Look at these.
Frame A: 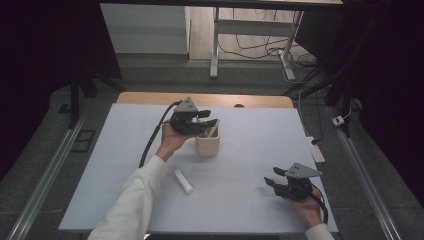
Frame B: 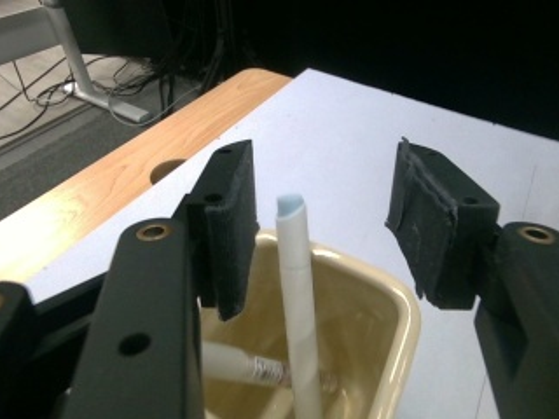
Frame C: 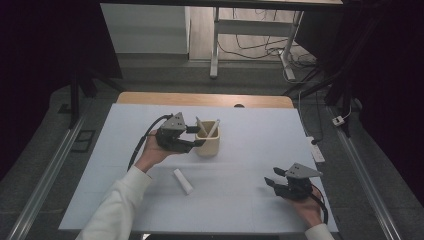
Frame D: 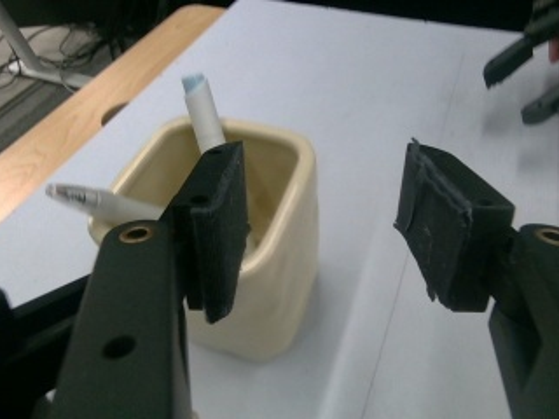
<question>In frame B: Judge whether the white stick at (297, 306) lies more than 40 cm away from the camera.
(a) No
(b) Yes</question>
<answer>(a) No</answer>
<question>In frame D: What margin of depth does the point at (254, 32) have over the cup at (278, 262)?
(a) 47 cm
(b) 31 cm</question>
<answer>(b) 31 cm</answer>
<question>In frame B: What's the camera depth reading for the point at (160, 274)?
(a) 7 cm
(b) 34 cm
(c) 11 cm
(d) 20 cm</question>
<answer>(a) 7 cm</answer>
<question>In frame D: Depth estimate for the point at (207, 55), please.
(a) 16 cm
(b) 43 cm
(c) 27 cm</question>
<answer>(b) 43 cm</answer>
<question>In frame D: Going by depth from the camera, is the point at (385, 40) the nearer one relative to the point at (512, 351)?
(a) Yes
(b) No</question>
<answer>(b) No</answer>
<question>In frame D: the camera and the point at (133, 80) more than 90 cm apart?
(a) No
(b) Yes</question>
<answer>(a) No</answer>
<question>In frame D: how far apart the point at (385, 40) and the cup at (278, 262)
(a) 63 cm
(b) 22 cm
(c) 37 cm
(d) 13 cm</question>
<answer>(c) 37 cm</answer>
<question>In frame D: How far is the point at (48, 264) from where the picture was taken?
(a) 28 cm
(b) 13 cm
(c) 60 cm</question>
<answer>(a) 28 cm</answer>
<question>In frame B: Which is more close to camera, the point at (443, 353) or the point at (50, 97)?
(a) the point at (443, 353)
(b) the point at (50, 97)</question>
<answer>(a) the point at (443, 353)</answer>
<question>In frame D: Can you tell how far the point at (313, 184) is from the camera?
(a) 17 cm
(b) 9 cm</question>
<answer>(a) 17 cm</answer>
